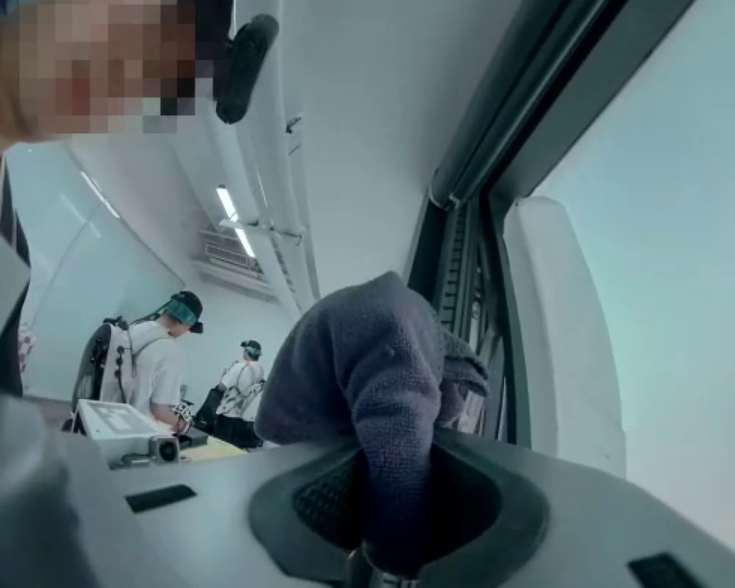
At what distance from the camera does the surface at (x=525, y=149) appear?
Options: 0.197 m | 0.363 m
0.197 m
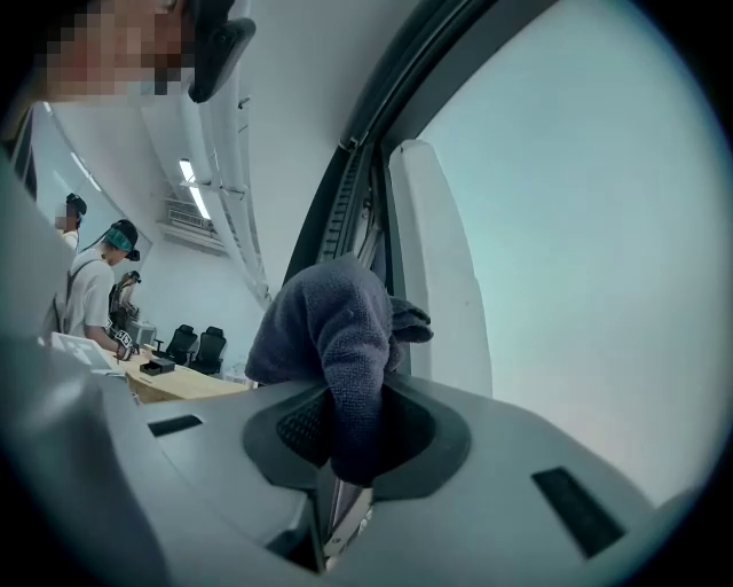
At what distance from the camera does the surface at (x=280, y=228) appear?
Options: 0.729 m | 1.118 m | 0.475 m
0.729 m
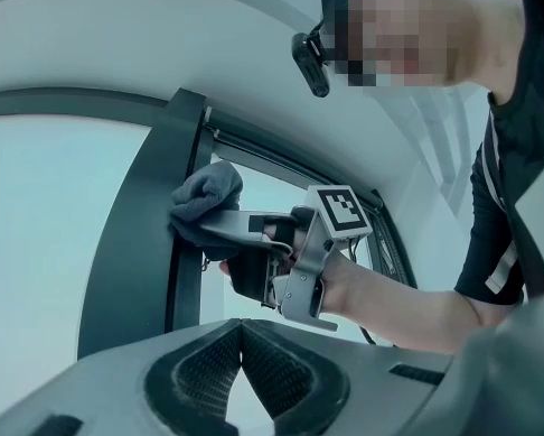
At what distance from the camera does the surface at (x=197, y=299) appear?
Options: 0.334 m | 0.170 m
0.170 m
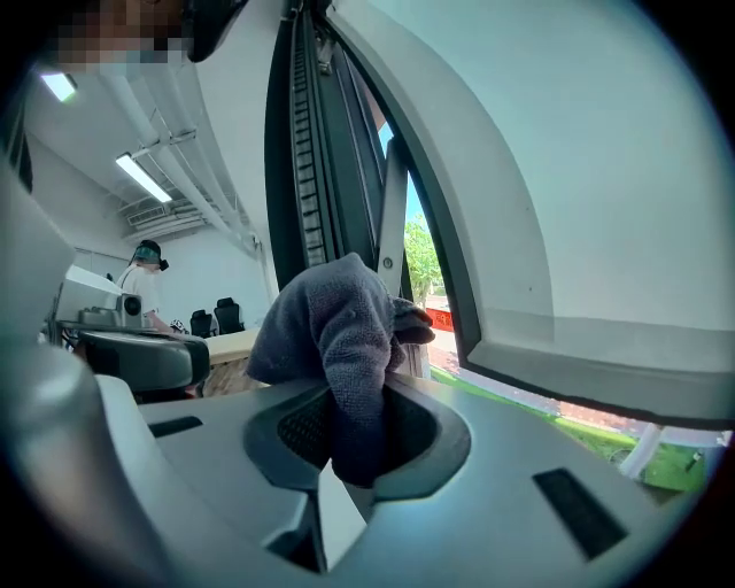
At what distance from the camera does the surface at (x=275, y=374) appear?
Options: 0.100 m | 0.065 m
0.100 m
